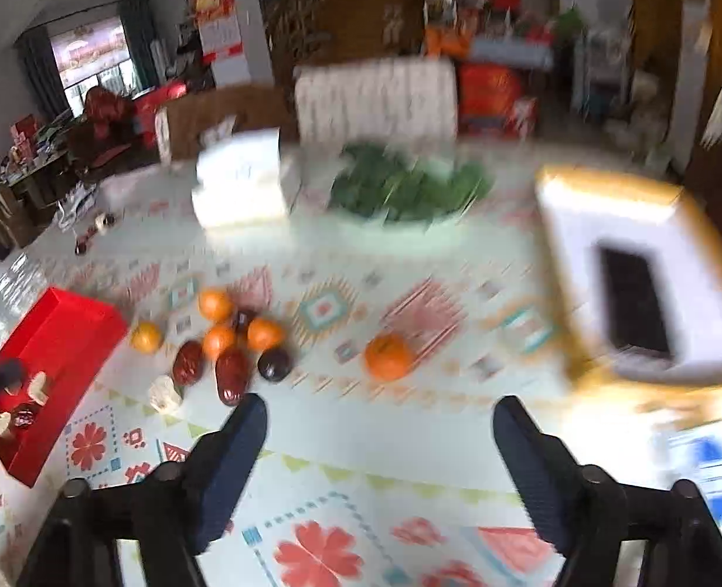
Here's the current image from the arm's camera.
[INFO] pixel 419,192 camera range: 37 centimeters.
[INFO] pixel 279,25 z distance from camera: 265 centimeters.
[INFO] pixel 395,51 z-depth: 277 centimeters.
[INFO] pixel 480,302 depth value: 32 centimeters.
